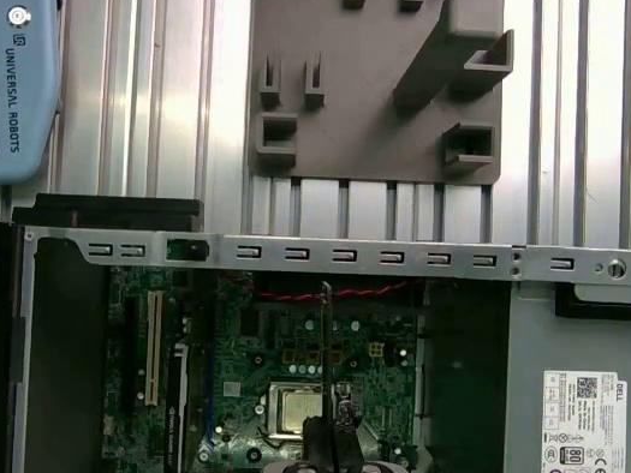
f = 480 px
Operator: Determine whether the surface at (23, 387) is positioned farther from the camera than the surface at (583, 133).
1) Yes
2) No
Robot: 2
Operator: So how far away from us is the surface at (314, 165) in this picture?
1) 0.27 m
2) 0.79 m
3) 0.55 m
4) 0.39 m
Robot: 4
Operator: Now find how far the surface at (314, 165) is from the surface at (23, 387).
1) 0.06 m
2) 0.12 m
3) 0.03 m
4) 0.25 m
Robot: 4
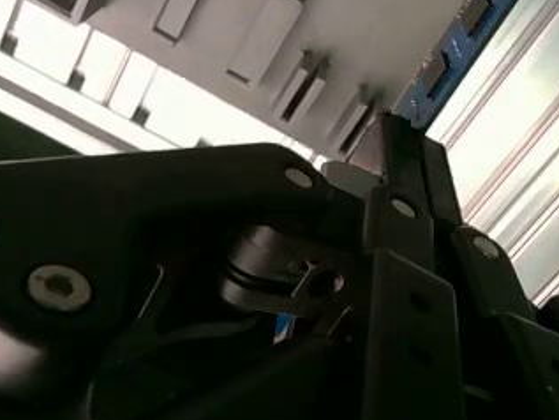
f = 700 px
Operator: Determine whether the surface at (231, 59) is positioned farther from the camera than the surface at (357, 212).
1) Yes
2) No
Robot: 1
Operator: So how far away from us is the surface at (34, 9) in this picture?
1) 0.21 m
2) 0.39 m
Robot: 2
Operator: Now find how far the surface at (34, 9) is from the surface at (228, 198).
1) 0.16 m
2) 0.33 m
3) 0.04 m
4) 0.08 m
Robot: 2
